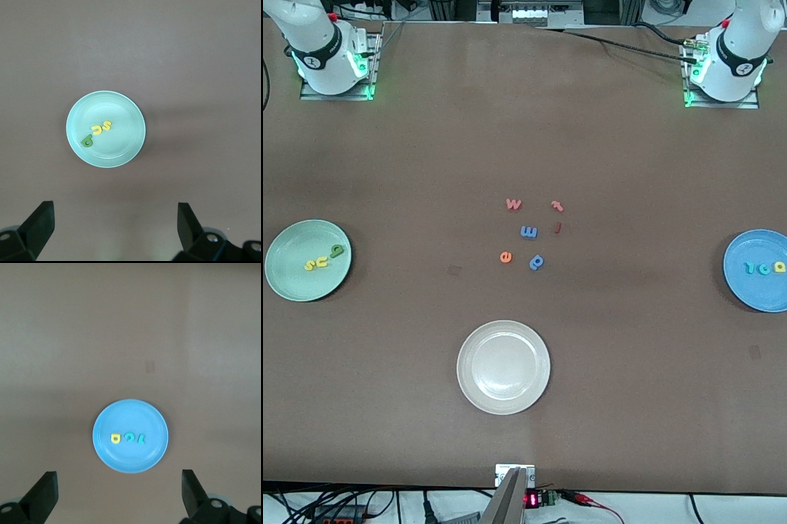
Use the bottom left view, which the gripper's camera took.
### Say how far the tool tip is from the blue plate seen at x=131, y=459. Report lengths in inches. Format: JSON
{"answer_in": 16.9}

